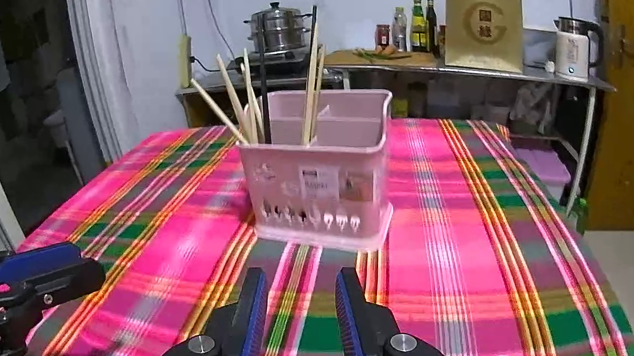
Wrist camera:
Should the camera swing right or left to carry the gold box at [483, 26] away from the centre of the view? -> left
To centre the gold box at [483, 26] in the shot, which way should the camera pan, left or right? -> right
